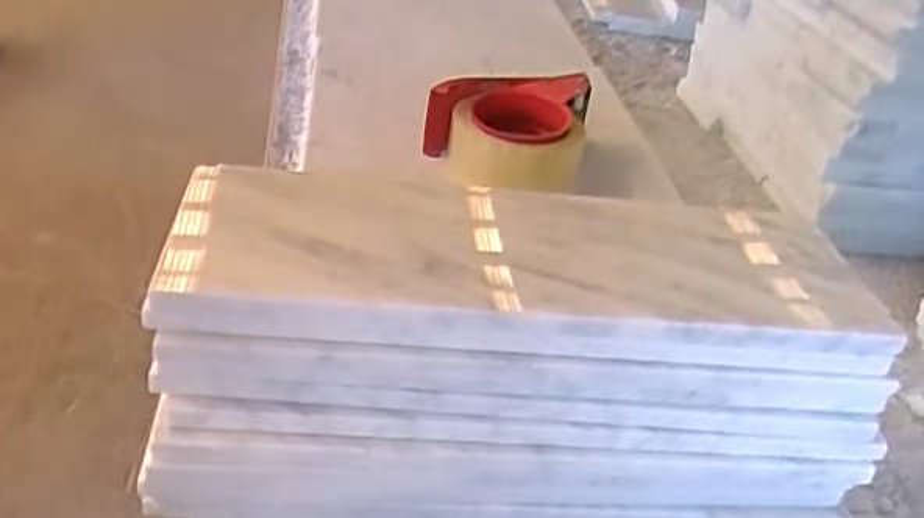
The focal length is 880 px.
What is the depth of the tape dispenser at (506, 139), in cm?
65.7
